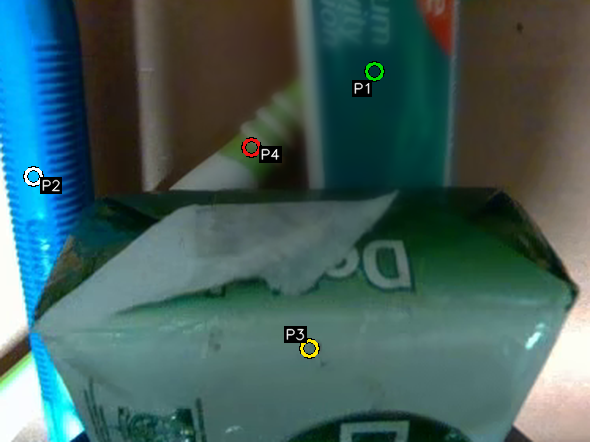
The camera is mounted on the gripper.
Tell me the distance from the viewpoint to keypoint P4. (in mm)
83 mm

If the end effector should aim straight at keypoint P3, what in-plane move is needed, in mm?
1 mm to the right / 38 mm up

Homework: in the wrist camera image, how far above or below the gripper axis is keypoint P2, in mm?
48 mm up

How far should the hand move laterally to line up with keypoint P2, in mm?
40 mm to the left

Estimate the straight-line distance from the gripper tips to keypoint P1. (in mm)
64 mm

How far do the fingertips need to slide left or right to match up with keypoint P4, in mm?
8 mm to the left

